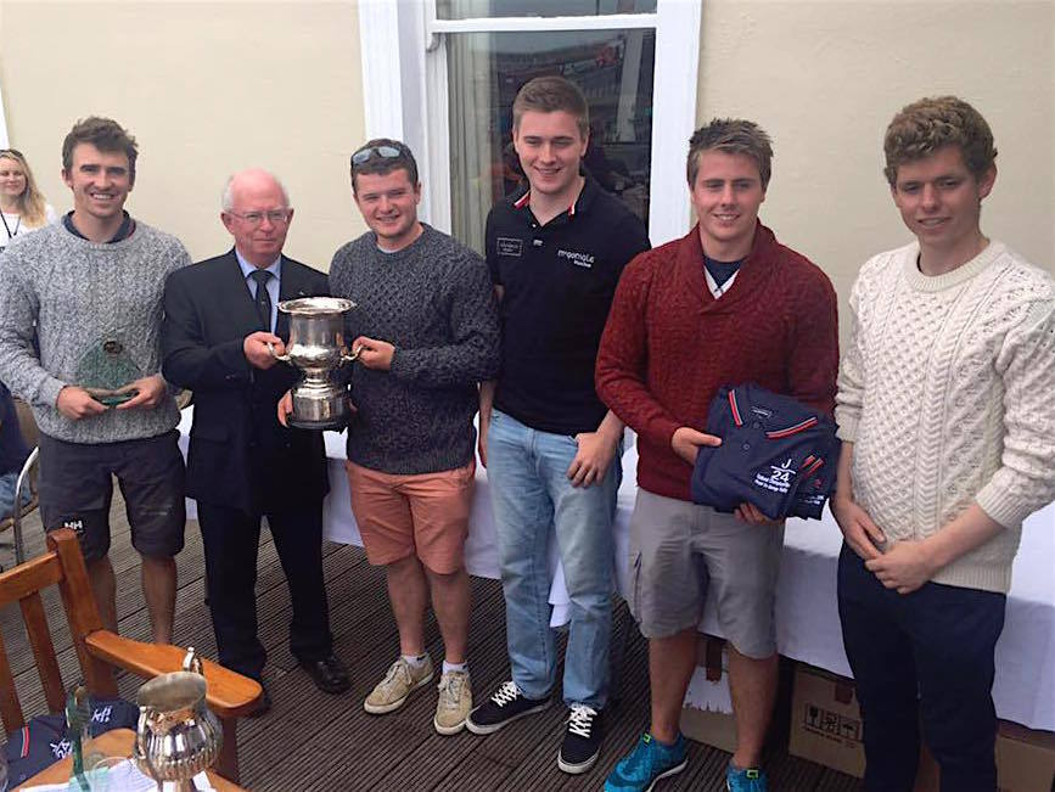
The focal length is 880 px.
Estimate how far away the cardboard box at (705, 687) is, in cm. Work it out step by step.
Opposite edges: (710, 637), (710, 747)
Real span ≈ 33.3 cm
Span in pixels = 747 - 637 = 110 px
Depth = focal length * real span / span in pixels = 880 * 33.3 / 110 = 266.4 cm
